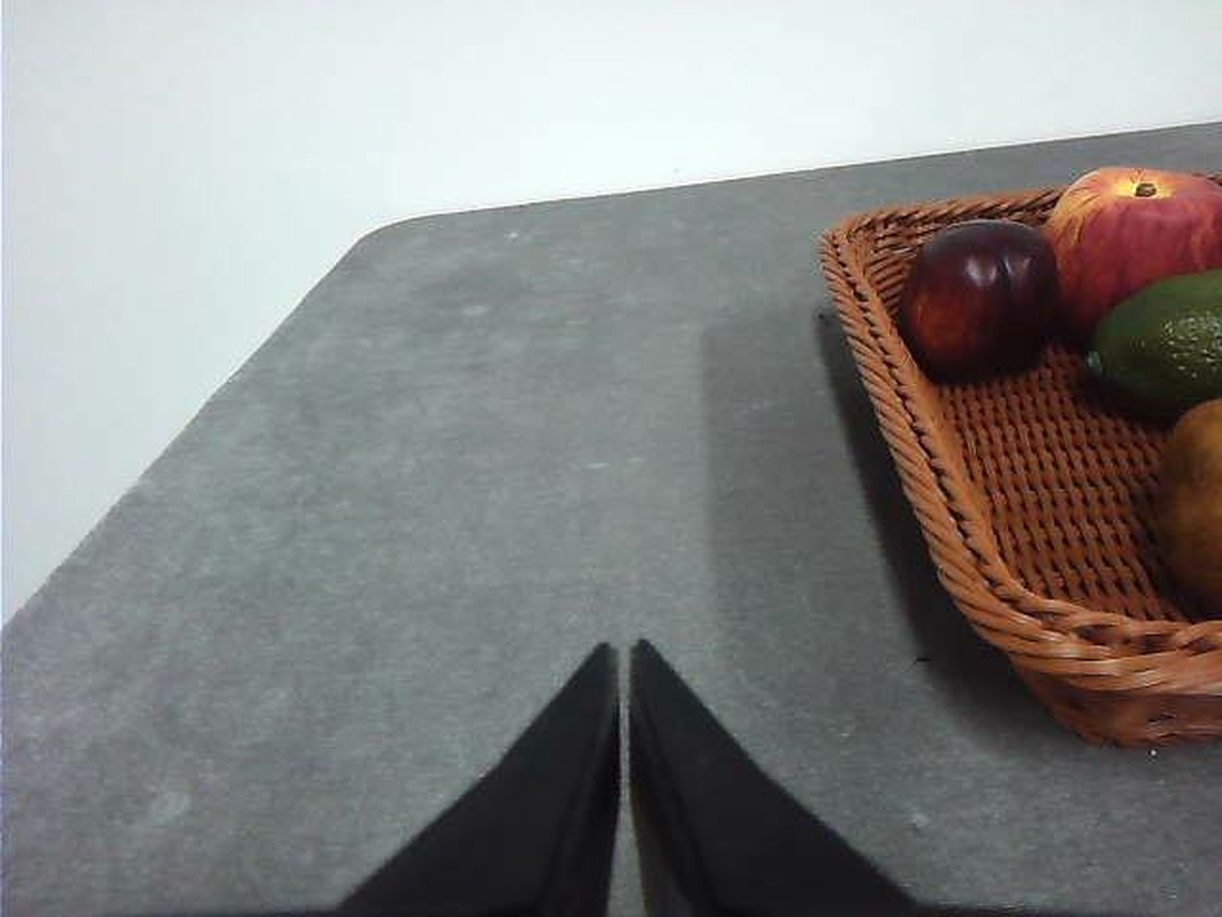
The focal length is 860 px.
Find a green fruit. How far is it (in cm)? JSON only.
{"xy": [1169, 342], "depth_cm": 30.4}
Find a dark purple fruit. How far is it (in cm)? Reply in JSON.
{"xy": [978, 291], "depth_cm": 34.0}
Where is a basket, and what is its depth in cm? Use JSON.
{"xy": [955, 480], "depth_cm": 24.3}
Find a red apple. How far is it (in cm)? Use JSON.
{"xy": [1131, 234], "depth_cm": 33.6}
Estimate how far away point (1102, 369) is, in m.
0.33
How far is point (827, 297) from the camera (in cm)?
49.1
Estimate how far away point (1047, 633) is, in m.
0.19
